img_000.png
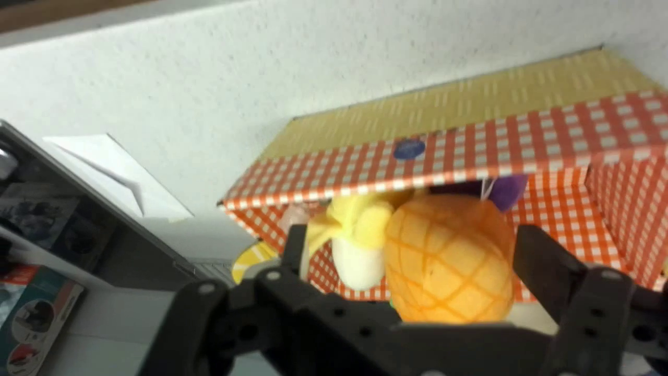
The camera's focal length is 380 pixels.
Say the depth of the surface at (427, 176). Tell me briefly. The camera is 20.5 cm from the surface at (427, 176).
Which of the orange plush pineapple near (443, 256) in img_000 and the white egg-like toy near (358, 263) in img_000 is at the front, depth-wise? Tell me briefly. I'd say the orange plush pineapple.
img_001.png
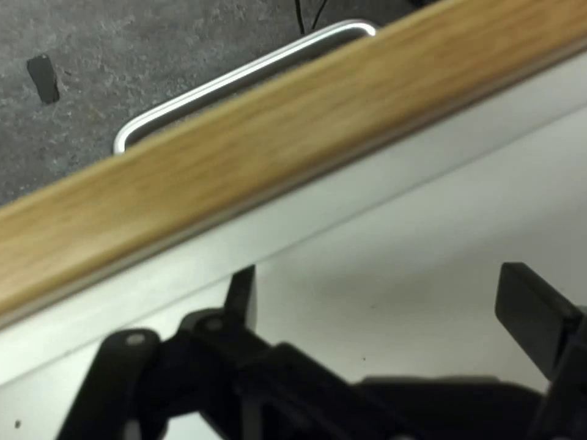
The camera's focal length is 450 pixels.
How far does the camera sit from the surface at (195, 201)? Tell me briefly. 12.3 cm from the camera.
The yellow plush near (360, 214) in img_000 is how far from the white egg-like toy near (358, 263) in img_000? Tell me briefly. About 4.2 cm, straight-line.
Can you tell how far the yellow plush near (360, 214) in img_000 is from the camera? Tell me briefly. 26.2 cm, roughly.
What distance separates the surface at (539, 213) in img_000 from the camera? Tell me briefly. It's about 32.8 cm away.
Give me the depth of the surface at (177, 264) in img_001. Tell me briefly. The surface at (177, 264) in img_001 sits about 13.0 cm away.
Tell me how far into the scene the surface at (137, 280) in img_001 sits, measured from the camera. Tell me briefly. Around 13.0 cm.
